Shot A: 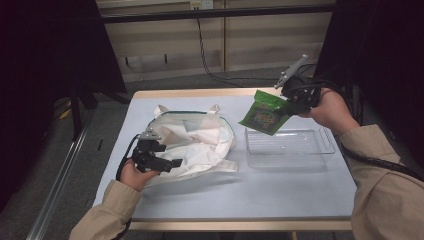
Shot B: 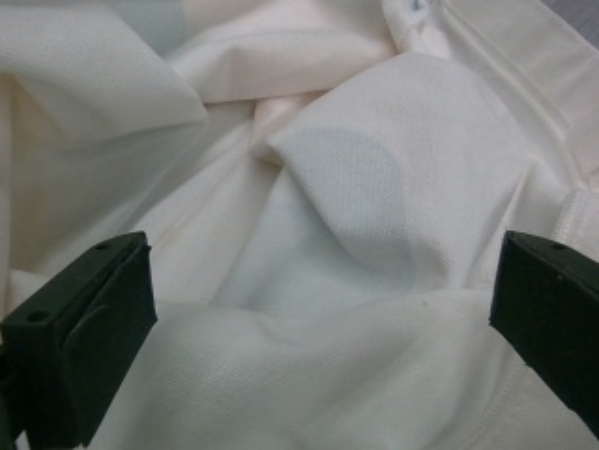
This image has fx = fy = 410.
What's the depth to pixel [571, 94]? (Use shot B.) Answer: 17.5 centimeters
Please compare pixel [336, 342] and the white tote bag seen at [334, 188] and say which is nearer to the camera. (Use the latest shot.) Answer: pixel [336, 342]
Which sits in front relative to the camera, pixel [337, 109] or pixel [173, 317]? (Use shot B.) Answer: pixel [173, 317]
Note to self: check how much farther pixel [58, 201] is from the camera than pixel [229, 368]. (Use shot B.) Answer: 5.1 centimeters
